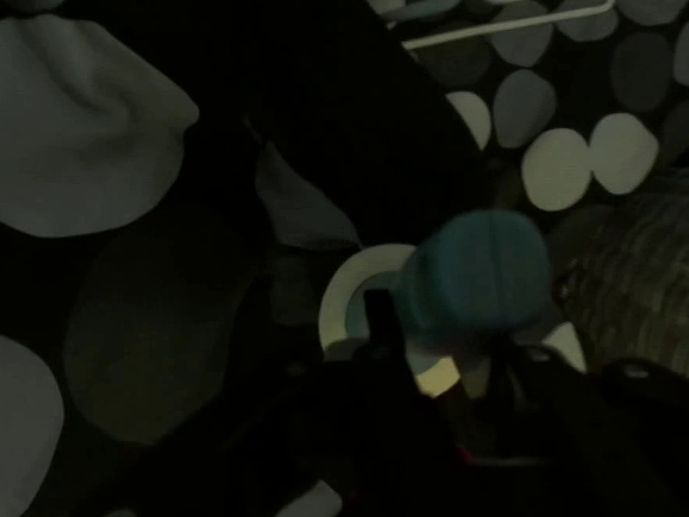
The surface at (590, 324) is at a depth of 45.9 centimeters.
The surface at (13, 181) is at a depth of 23.9 centimeters.
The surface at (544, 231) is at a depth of 42.2 centimeters.
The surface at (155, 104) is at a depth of 26.3 centimeters.
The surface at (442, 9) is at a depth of 39.0 centimeters.
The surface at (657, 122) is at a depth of 42.6 centimeters.
